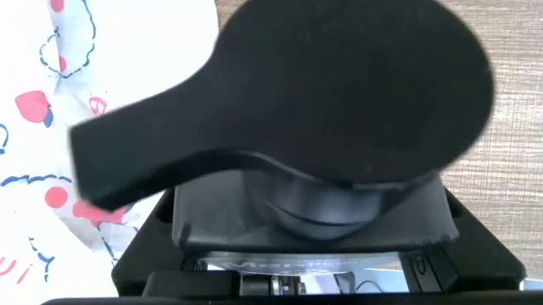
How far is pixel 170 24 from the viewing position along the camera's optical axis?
0.666ft

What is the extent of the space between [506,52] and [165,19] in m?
0.251

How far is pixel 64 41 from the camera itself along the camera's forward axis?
206 mm

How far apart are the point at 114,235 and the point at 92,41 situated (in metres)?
0.152

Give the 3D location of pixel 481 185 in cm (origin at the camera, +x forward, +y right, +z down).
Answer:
(21.0, 16.3, 2.6)

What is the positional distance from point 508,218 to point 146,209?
283 millimetres

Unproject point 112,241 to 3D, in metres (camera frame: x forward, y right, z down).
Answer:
(0.222, -0.127, 0.074)

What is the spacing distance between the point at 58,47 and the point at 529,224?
0.385m

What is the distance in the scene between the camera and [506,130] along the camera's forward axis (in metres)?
0.205

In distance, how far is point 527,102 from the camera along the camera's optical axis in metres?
0.202

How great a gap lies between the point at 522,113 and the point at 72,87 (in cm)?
34.0

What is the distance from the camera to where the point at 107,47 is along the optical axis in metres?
0.207

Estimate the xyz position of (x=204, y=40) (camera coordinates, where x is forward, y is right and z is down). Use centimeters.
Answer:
(20.3, -4.8, -8.2)

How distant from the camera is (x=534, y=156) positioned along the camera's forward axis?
206mm

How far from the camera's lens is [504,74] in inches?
7.91

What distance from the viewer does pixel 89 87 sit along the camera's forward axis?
21.1 centimetres

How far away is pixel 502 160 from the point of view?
0.207m

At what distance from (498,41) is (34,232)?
1.222 ft
